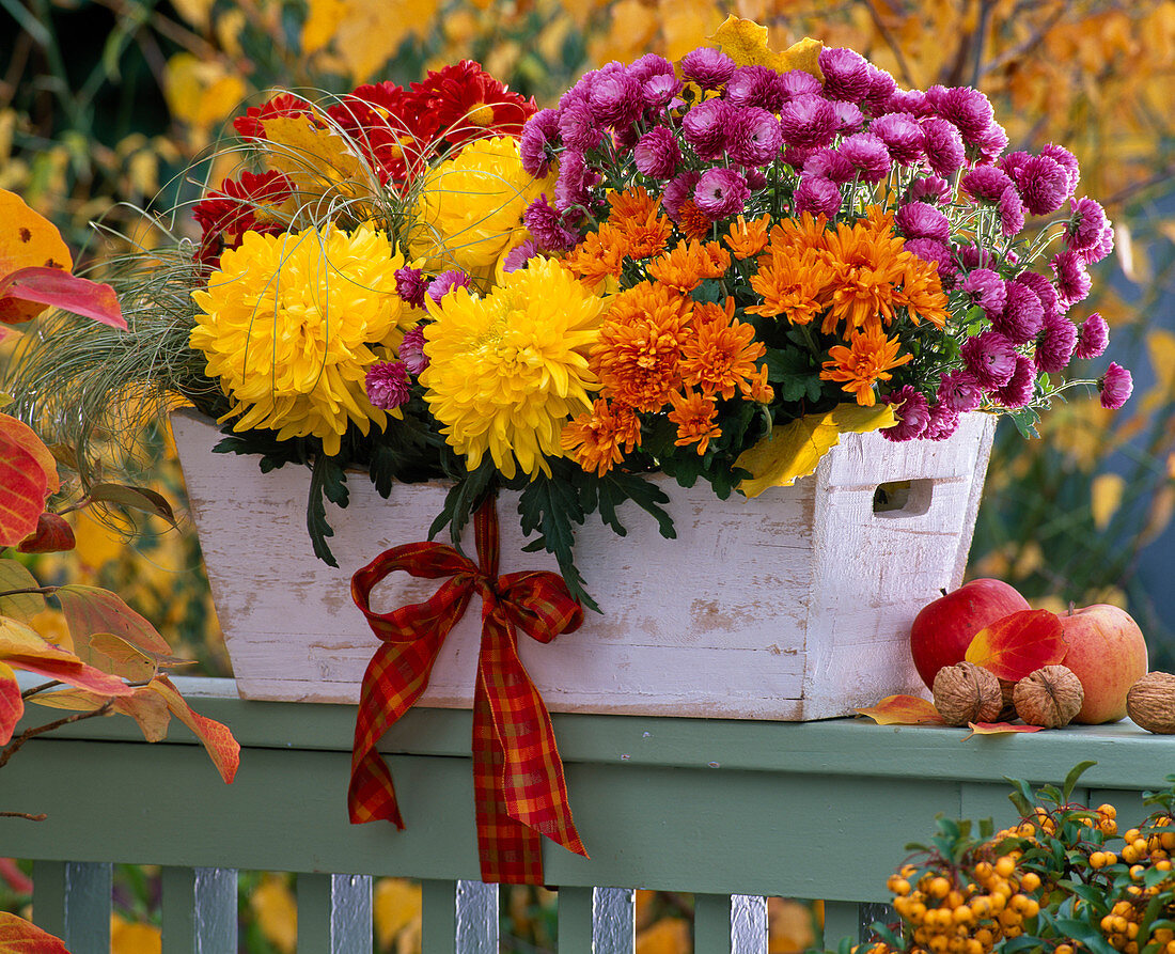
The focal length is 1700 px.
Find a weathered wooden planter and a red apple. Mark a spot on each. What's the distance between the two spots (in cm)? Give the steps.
Weathered wooden planter: at (659, 599), depth ≈ 99.2 cm
Red apple: at (958, 623), depth ≈ 100.3 cm
Difference across the image ≈ 17.7 cm
Depth difference = 100.3 − 99.2 = 1.1 cm
Distance = √(difference across the image² + depth difference²) = √(17.7² + 1.1²) = 17.7 cm
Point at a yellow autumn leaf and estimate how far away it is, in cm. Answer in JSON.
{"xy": [805, 444], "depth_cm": 91.1}
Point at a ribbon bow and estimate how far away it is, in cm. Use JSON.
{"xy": [498, 694], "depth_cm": 99.8}
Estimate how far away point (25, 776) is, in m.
1.117
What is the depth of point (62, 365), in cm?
107.1
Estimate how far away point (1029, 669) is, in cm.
98.3
